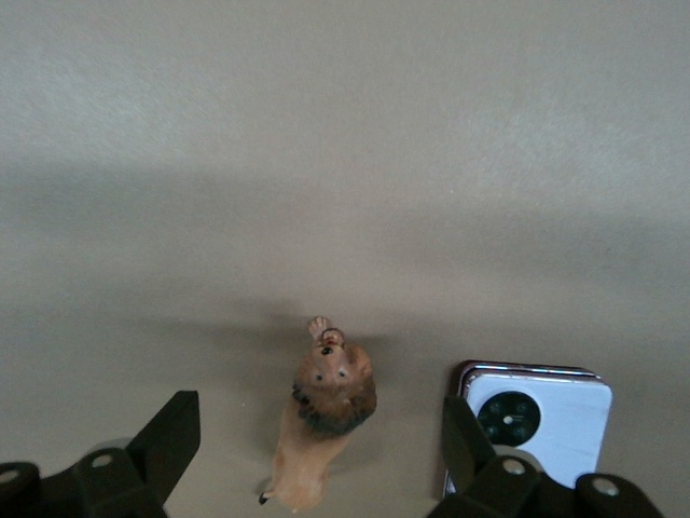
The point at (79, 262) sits 206mm from the camera.
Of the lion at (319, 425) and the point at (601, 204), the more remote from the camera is the point at (601, 204).
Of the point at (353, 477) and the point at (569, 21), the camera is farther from the point at (353, 477).
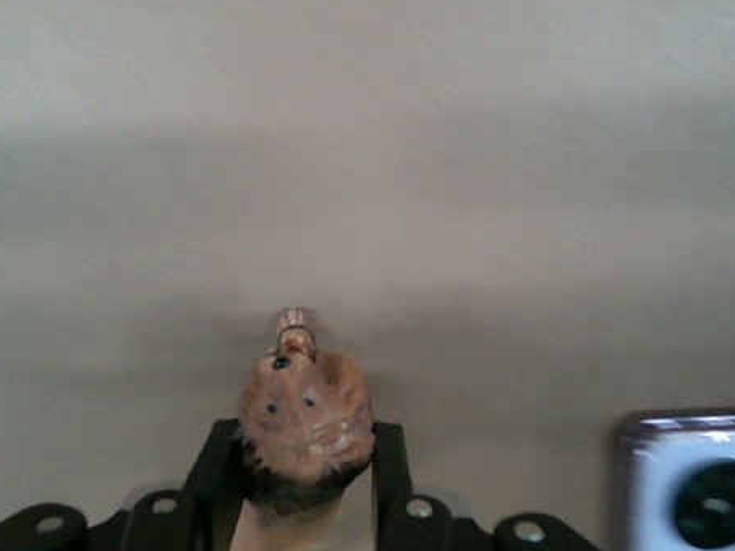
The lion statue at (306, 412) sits 130mm from the camera.
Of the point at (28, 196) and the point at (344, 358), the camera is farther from the point at (28, 196).
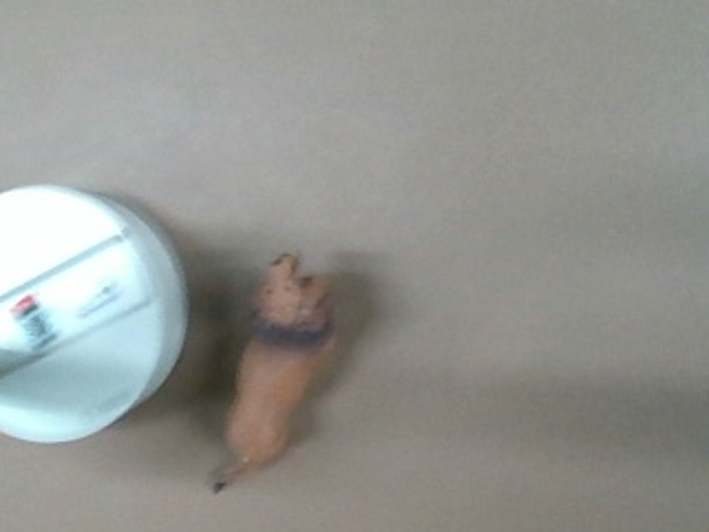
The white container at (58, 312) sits 382mm from the camera.
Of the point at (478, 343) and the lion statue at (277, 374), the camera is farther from the point at (478, 343).
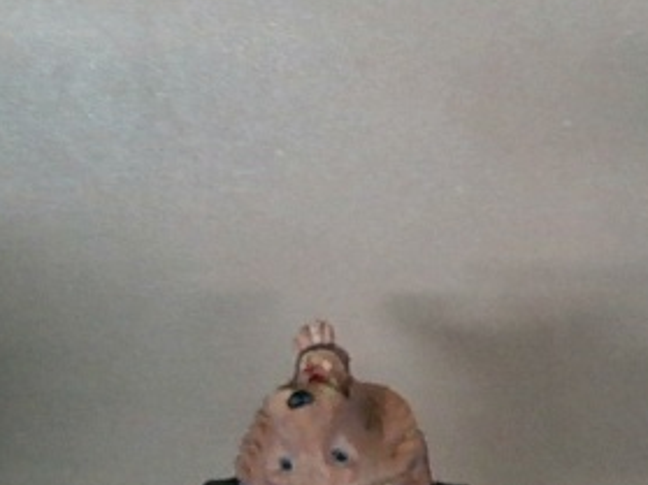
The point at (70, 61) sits 243mm from the camera.
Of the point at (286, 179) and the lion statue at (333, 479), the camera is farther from the point at (286, 179).
